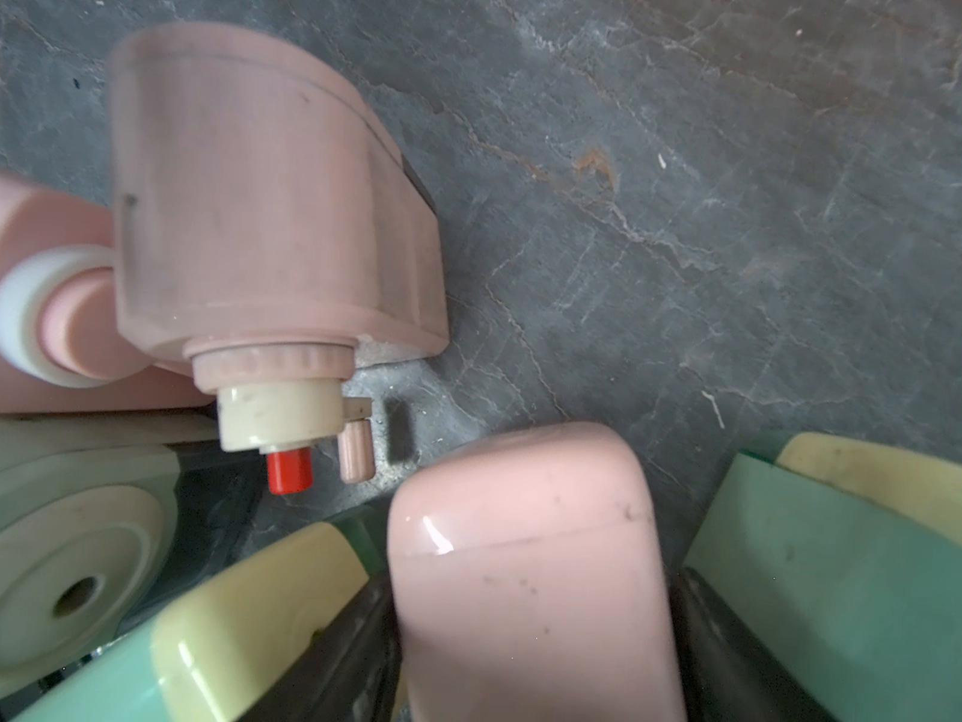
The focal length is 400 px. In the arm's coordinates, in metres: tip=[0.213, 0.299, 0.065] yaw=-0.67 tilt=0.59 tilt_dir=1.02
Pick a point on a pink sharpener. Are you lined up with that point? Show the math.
Pink sharpener: at (533, 564)
Where the gripper would land: (537, 589)
Offset right in the image: about 0.002 m
Offset up in the image: about 0.014 m
Image right, in the arm's axes = (cos(yaw), sin(yaw)) = (cos(-0.67), sin(-0.67)) = (0.784, -0.621)
Image up, in the arm's axes = (-sin(yaw), cos(yaw)) = (0.621, 0.784)
Move = offset right * image right + offset up * image up = 0.002 * (0.784, -0.621) + 0.014 * (0.621, 0.784) = (0.010, 0.010) m
Target = tip + move = (0.213, 0.299) + (0.010, 0.010) = (0.223, 0.309) m
Length of the move = sqrt(0.010^2 + 0.010^2) = 0.014 m
Lined up (within 0.02 m)? 0.014 < 0.02, so yes
